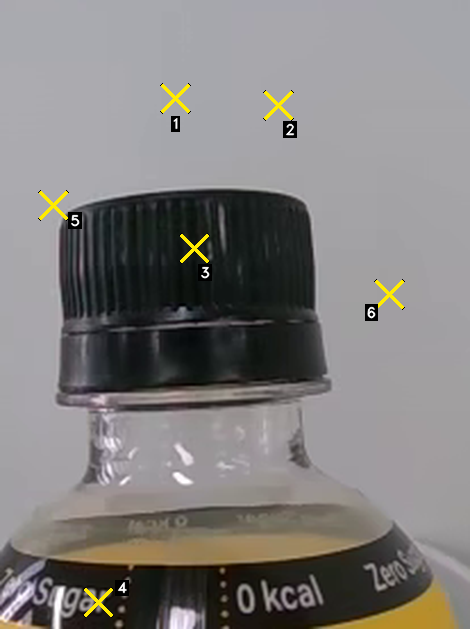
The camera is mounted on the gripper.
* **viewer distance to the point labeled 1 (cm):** 41.1
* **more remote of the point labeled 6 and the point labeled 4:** point labeled 6
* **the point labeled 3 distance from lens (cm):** 10.1
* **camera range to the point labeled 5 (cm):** 45.2
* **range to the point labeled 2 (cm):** 39.1
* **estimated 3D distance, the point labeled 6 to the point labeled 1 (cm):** 12.8
